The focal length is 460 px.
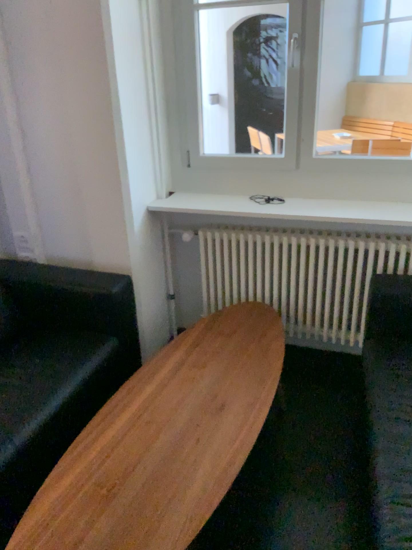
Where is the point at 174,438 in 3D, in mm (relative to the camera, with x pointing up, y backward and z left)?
(-569, -1550, 105)

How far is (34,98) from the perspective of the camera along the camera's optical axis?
7.17 ft

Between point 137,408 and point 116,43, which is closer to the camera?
point 137,408

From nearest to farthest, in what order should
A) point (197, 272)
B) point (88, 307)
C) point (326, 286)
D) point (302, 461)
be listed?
point (302, 461) < point (88, 307) < point (326, 286) < point (197, 272)

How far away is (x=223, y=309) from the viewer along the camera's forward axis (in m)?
2.47

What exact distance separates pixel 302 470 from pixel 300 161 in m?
1.48

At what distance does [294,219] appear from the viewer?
2260mm

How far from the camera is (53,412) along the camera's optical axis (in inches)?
67.2

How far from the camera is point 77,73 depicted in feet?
6.74

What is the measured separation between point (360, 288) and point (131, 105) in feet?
4.79

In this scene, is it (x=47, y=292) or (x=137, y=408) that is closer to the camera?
(x=137, y=408)

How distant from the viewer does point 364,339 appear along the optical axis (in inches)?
88.0

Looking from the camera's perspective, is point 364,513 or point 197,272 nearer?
point 364,513

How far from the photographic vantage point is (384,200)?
89.4 inches

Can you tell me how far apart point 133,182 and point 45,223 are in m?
0.58

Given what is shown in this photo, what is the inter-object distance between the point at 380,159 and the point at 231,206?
30.6 inches

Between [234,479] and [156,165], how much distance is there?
5.13 ft

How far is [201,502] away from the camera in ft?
4.31

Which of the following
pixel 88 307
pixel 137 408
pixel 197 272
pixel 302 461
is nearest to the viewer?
pixel 137 408

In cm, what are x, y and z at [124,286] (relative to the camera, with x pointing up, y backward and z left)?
(-8, -217, 38)

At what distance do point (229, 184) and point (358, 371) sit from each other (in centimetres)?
124

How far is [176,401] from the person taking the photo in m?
1.73

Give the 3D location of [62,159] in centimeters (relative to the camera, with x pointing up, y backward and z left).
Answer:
(54, -226, 70)
